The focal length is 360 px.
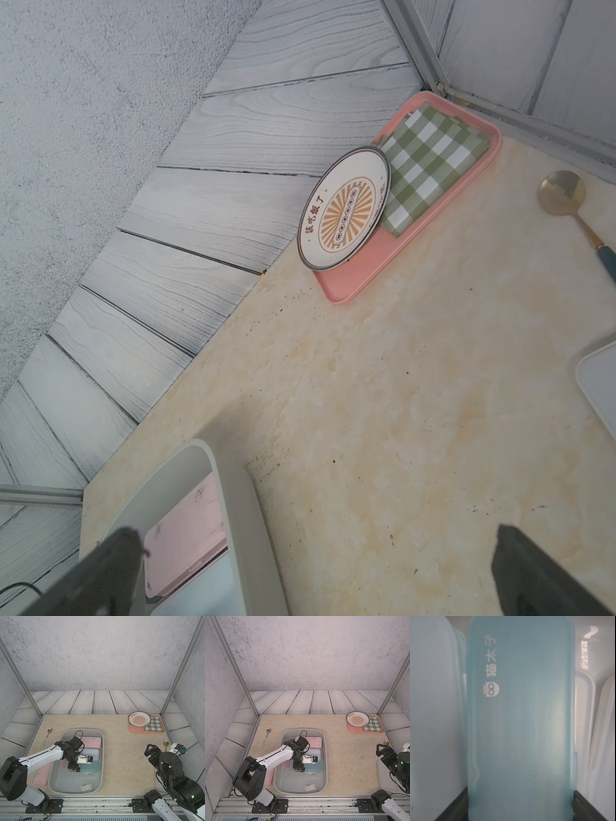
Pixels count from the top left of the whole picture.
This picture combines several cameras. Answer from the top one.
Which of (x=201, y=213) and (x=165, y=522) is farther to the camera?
(x=201, y=213)

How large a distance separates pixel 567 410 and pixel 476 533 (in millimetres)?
130

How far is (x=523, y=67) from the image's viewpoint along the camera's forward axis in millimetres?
430

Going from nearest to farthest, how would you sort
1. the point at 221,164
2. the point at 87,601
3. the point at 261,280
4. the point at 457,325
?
the point at 87,601 < the point at 457,325 < the point at 221,164 < the point at 261,280

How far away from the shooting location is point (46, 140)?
0.50 meters

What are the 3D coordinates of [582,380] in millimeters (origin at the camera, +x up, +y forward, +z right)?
(-56, 291, 228)

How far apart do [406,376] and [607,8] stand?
1.170 feet

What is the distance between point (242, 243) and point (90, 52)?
31.7 cm

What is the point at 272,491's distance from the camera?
0.48 metres

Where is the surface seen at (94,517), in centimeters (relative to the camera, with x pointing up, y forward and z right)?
(-42.4, 77.5, -46.1)

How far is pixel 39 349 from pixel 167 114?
0.46 m

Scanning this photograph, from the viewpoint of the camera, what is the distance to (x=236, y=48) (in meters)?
0.52

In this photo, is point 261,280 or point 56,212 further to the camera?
point 261,280

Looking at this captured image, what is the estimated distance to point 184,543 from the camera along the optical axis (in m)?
0.48

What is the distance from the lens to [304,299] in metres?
0.58

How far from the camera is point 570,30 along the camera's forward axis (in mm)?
350

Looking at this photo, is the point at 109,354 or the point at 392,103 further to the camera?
the point at 109,354

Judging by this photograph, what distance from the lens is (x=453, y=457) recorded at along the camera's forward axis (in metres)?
0.35

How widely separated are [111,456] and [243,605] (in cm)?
67.7

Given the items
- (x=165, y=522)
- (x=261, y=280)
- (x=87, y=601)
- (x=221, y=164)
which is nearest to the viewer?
(x=87, y=601)

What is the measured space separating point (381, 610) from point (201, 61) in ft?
2.15

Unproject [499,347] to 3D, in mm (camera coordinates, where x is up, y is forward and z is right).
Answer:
(-38, 362, 196)

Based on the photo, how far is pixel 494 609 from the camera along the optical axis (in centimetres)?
28.5
